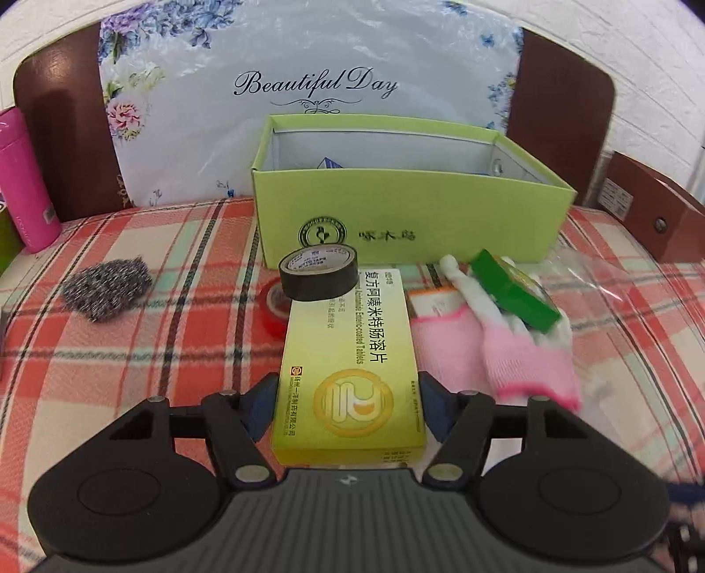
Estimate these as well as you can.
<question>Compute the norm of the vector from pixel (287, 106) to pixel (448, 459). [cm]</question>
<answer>Roughly 35.1 centimetres.</answer>
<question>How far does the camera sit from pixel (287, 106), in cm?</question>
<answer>Roughly 30.4 centimetres.</answer>
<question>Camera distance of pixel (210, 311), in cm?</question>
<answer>Roughly 22.8 centimetres.</answer>
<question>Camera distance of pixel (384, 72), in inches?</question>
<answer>Roughly 11.4 inches.</answer>
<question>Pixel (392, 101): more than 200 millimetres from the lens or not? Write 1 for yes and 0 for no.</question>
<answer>1</answer>
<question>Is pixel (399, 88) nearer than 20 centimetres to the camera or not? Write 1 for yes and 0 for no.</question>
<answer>0</answer>
